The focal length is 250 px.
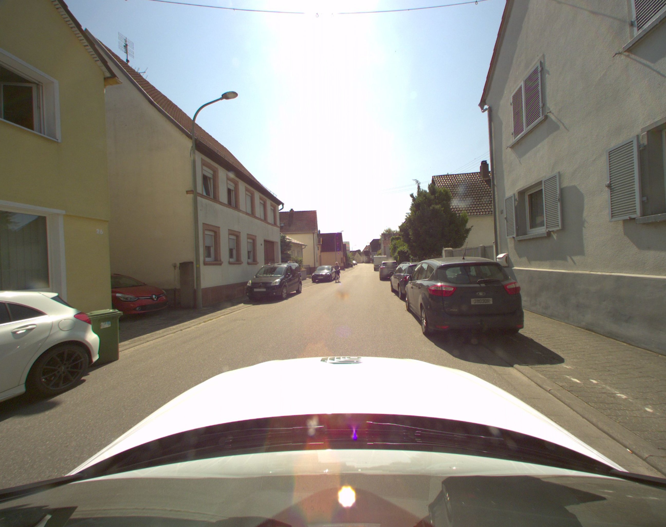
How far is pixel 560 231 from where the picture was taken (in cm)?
535

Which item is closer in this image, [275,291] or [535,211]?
[535,211]

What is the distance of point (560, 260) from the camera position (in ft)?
17.7

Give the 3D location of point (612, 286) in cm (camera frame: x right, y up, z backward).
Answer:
(457, -40, -415)

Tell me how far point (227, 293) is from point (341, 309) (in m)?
6.53

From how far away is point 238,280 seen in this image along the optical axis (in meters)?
13.1

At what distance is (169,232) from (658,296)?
13137mm

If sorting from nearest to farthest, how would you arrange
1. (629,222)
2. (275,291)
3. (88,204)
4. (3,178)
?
(629,222), (3,178), (88,204), (275,291)

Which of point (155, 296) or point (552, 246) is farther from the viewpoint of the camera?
point (155, 296)

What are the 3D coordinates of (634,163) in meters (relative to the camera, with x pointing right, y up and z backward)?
(4.42, 1.45, -3.71)

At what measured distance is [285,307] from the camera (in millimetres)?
9378

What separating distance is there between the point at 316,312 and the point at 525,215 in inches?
258

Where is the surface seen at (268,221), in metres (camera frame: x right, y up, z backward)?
(-4.87, 2.78, -17.41)

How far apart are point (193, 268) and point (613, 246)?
11.8m

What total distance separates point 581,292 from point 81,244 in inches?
426

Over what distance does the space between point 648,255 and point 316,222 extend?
127 feet

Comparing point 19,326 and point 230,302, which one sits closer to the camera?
point 19,326

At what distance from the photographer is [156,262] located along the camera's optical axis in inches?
400

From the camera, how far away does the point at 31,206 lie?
16.3 feet

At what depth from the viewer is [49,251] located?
560cm

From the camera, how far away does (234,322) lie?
719 centimetres

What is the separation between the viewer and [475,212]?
1795cm

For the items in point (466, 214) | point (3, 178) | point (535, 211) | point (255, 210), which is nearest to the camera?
point (3, 178)
